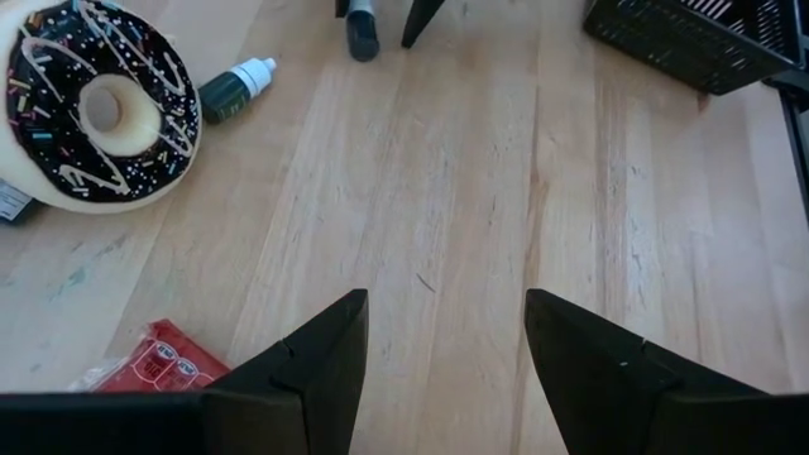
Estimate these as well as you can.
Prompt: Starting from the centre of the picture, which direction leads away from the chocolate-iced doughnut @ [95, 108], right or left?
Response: right

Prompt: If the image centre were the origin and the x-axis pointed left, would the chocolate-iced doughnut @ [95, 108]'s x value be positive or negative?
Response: positive

